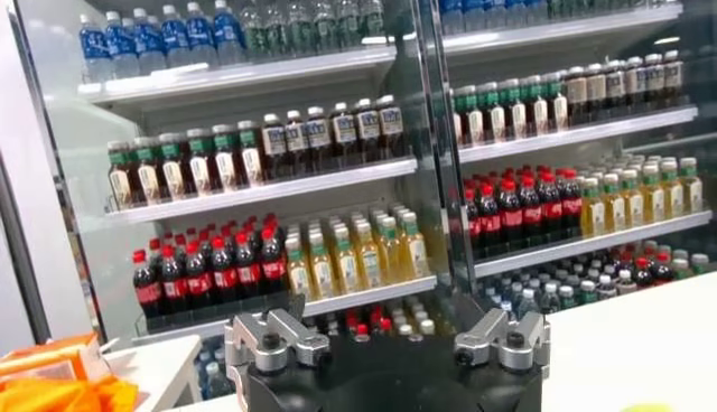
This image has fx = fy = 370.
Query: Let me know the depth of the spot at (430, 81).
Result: Depth: 98.8 centimetres.
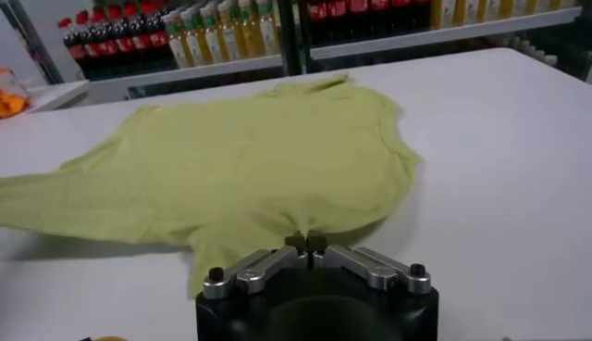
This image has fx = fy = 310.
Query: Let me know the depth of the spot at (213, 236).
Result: Depth: 30.1 centimetres.
